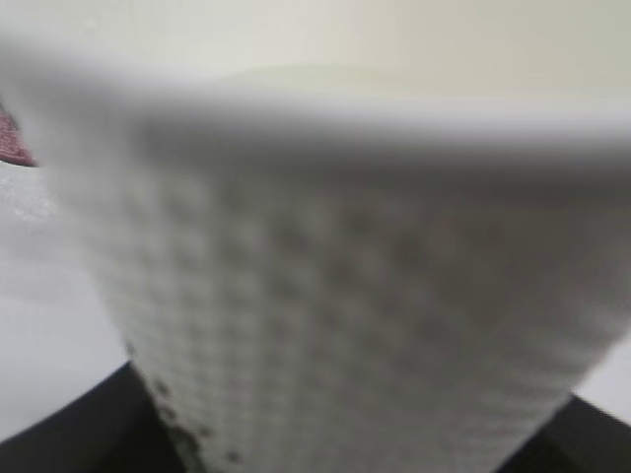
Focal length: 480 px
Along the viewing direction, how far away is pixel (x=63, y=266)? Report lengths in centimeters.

Pixel (x=63, y=266) has a depth from the camera of 25.2 cm.

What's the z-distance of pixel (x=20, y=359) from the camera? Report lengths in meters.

From where the picture was taken, pixel (x=20, y=359) is about 0.211 m away.

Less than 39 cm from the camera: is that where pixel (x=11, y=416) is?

Yes.

